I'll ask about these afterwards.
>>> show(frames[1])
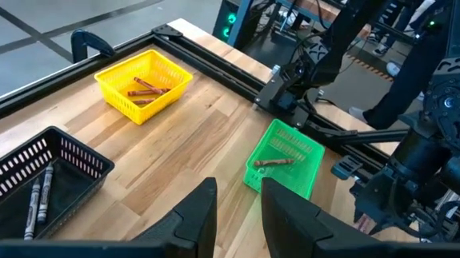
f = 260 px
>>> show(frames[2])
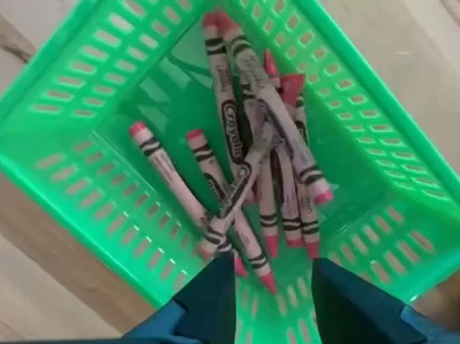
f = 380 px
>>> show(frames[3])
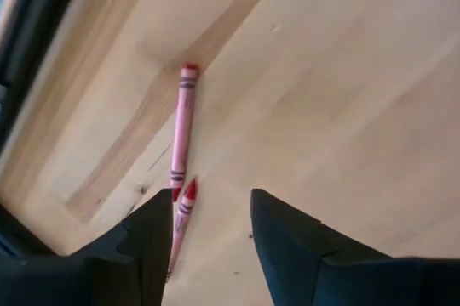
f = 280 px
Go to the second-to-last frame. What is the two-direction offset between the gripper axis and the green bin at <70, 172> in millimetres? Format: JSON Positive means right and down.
{"right_mm": -83, "down_mm": -16}
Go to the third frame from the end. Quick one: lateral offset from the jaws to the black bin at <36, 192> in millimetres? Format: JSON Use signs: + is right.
{"right_mm": -254}
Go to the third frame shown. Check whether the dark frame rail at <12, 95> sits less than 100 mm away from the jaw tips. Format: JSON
{"answer": false}
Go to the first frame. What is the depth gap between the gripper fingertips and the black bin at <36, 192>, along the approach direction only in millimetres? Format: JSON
{"answer_mm": 205}
